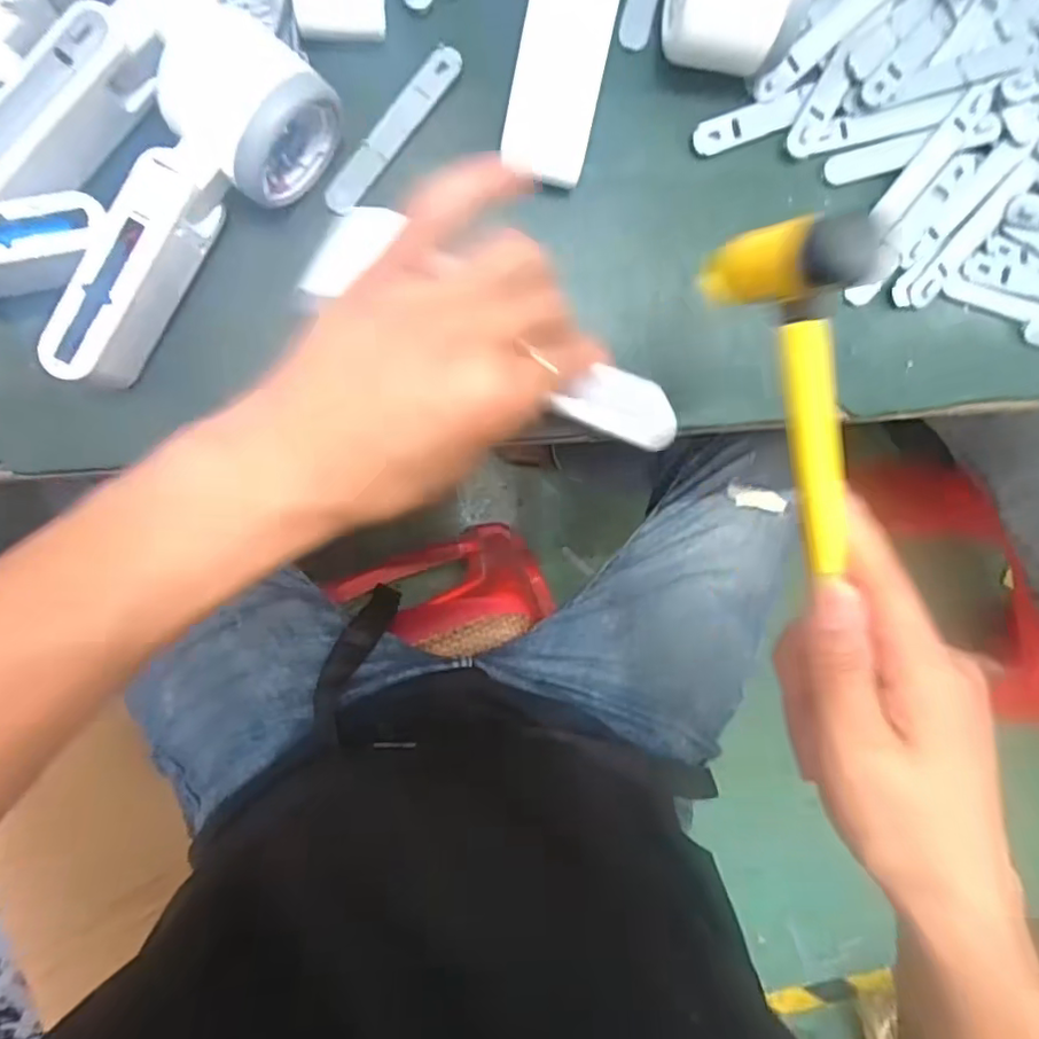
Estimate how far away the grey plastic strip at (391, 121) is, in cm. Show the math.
Edges: (457, 50), (329, 210)
True size ≈ 9.8 cm
Size in pixels = √((457 - 329)² + (210 - 50)²) = 205 px
Focal length ≈ 660 px
Distance = focal length · true size / size in pixels = 660 · 9.8 / 205 = 31.6 cm
